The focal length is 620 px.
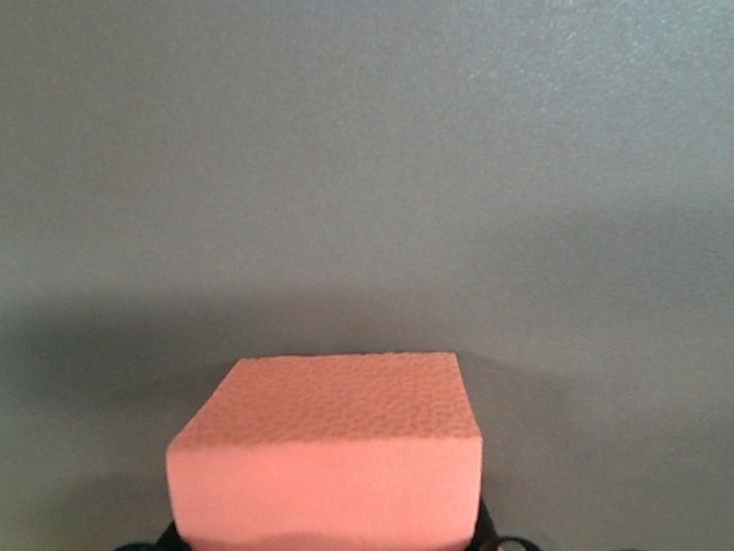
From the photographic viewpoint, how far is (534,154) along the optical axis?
0.165 meters

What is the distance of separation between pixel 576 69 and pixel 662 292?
65 millimetres

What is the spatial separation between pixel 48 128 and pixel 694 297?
0.609 ft

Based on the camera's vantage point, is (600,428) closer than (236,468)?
No

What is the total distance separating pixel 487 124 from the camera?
0.165 metres

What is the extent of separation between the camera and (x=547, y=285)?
0.170 m

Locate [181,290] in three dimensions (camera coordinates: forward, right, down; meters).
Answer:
(0.179, -0.053, 0.004)

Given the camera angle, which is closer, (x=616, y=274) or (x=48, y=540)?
(x=616, y=274)

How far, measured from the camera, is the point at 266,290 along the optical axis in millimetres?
177

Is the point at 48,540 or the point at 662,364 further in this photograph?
the point at 48,540

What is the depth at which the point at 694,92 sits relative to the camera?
159 millimetres

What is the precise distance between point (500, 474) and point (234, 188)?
0.112 metres

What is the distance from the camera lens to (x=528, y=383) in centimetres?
17.5

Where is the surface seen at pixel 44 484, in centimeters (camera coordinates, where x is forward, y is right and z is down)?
(19.3, -9.9, 6.4)

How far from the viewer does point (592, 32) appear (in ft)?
0.520

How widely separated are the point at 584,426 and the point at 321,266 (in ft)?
0.288

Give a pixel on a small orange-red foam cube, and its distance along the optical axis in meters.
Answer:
[327,458], 0.119 meters

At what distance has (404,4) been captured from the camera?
161 millimetres
